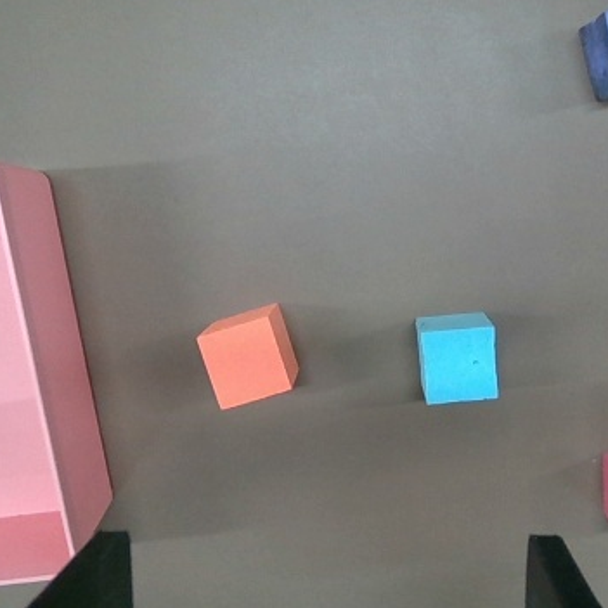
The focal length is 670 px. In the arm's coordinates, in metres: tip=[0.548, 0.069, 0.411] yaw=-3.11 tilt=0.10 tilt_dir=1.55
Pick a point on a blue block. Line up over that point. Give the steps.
Blue block: at (456, 342)
Spot straight below the gripper: (365, 278)
Gap right in the image ≈ 0.071 m
Gap up in the image ≈ -0.041 m
Image right, in the arm's axes = (cos(yaw), sin(yaw)) = (cos(-3.11), sin(-3.11)) = (-1.000, -0.032)
Image up, in the arm's axes = (-sin(yaw), cos(yaw)) = (0.032, -1.000)
Move = gap right × image right + gap up × image up = 0.071 × (-1.000, -0.032) + (-0.041) × (0.032, -1.000) = (-0.072, 0.039) m
Target = tip + move = (0.548, 0.069) + (-0.072, 0.039) = (0.476, 0.108) m
Distance to move = √((-0.072)² + 0.039²) = 0.082 m
Lined up already (within 0.02 m)? 0.082 ≥ 0.02, so no
